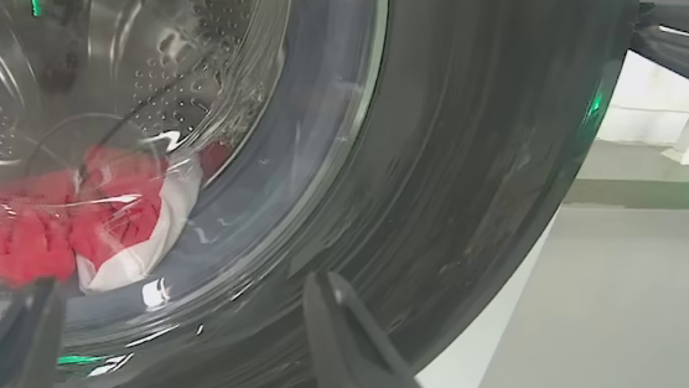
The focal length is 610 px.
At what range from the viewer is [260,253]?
13.08 inches

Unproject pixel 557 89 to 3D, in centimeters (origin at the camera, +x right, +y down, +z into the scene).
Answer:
(8.9, -4.4, 29.2)

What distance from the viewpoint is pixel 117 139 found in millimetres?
351

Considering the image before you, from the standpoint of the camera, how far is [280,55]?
1.083 ft

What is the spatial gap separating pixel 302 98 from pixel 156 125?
0.093 m

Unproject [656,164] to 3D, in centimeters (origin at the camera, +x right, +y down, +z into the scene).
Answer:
(74.1, -6.6, 169.3)

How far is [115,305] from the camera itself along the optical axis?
325 millimetres

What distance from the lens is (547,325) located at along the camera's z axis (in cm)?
111.7

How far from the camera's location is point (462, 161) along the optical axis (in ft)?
0.991

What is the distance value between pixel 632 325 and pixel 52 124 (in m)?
1.113

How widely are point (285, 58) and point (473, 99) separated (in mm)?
99

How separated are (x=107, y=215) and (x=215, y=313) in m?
0.093

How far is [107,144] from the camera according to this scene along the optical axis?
1.148 feet

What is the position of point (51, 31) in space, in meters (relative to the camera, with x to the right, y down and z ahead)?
(-0.159, -0.091, 0.310)

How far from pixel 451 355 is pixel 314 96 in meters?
0.213

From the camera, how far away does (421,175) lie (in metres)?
0.307

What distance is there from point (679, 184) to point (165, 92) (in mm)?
1583

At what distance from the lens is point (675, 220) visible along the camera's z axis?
1.728 metres
